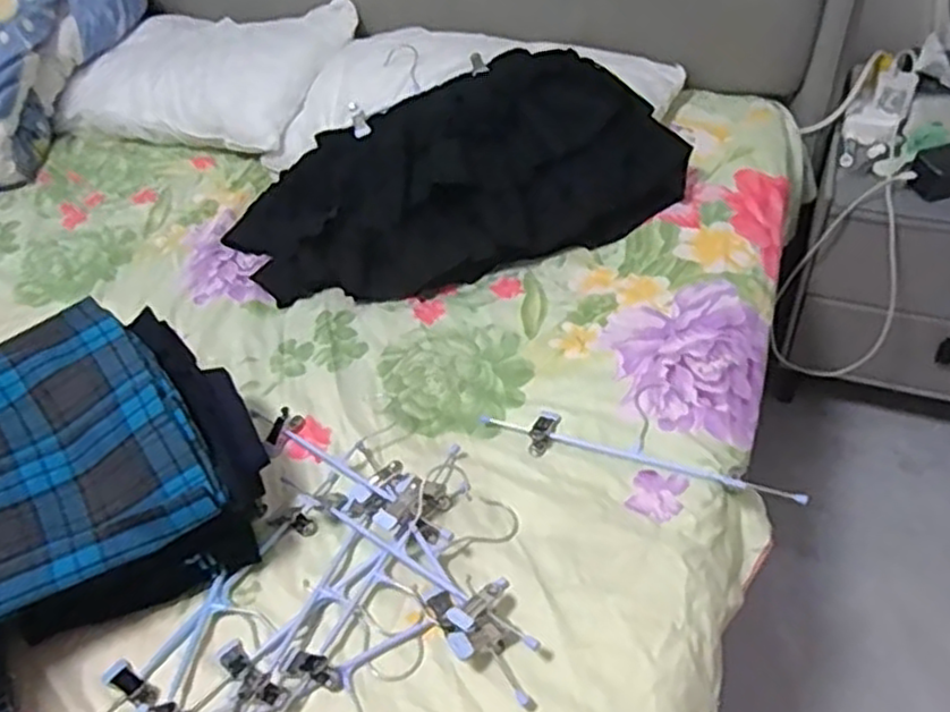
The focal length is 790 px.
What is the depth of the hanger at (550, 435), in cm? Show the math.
Endpoints: (482, 417), (807, 501)
True size ≈ 32.5 cm
Size in pixels = √((807 - 482)² + (501 - 417)²) = 336 px
Depth = focal length × true size / size in pixels = 790 × 32.5 / 336 = 76.4 cm
